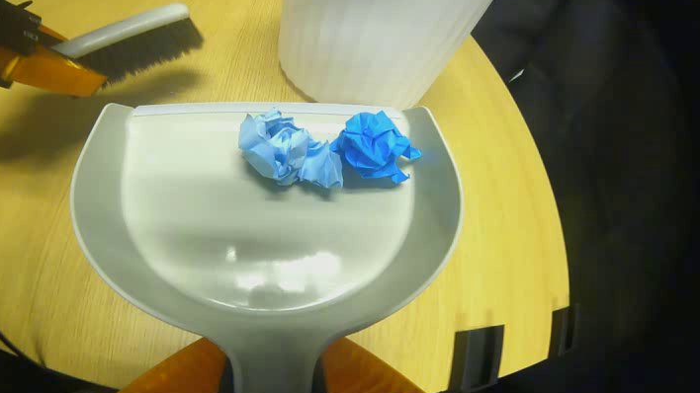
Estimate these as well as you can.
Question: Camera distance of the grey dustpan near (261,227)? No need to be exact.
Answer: about 16cm

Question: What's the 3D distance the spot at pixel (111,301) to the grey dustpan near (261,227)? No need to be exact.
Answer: about 11cm

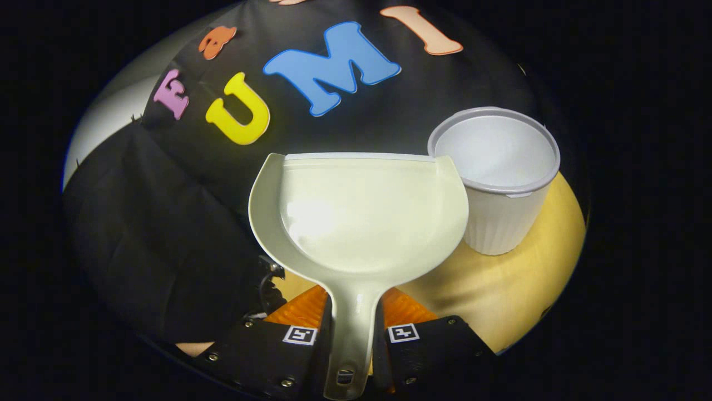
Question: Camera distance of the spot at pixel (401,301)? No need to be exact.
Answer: about 10cm

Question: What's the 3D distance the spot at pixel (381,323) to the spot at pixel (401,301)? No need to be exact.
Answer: about 3cm

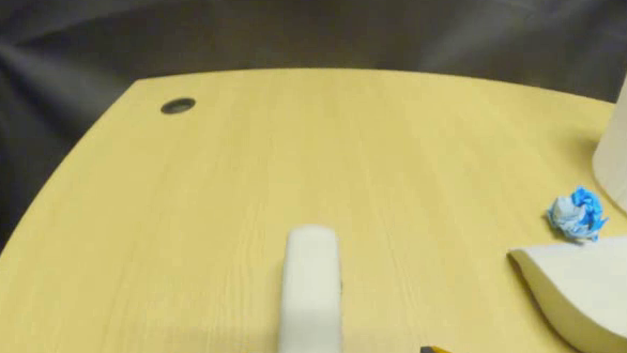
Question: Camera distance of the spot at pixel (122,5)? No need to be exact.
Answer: about 47cm

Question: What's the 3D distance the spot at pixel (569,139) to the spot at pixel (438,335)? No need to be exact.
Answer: about 47cm

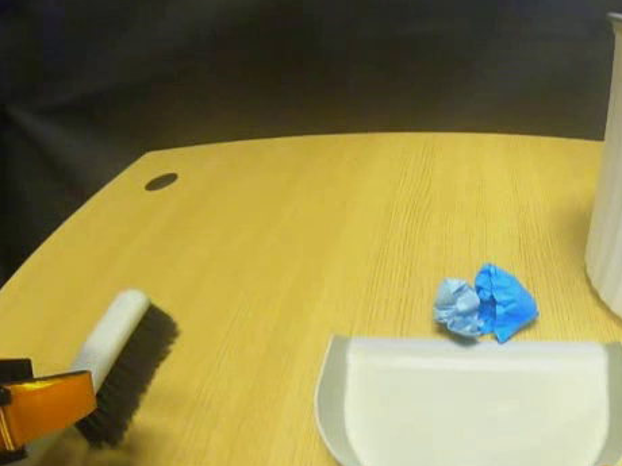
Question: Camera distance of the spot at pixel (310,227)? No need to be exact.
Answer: about 46cm

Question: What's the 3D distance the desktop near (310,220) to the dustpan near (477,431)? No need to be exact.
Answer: about 30cm

